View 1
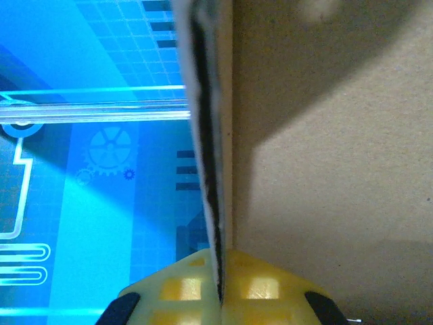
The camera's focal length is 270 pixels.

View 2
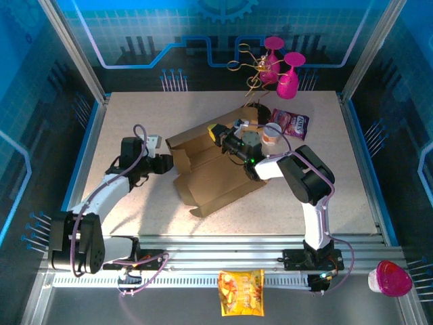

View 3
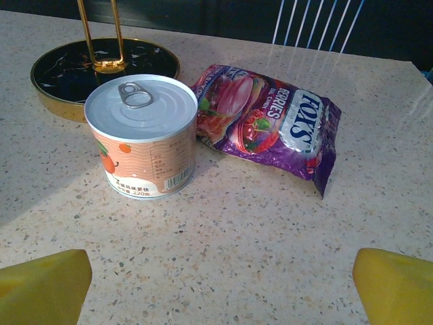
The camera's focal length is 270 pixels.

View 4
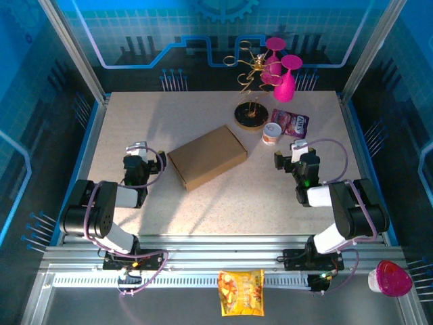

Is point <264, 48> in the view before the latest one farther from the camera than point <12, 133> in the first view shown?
Nope.
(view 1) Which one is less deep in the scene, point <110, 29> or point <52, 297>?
point <110, 29>
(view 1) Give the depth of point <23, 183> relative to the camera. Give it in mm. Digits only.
696
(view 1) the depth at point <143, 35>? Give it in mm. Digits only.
478
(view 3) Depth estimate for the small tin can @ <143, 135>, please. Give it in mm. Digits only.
163
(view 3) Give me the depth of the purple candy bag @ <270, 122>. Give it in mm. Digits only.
227
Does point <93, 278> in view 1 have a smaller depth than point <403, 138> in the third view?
Nope.
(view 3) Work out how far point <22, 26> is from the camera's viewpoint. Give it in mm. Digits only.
386
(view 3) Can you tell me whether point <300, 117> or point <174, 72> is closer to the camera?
point <300, 117>
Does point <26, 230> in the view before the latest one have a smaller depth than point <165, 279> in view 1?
Nope.
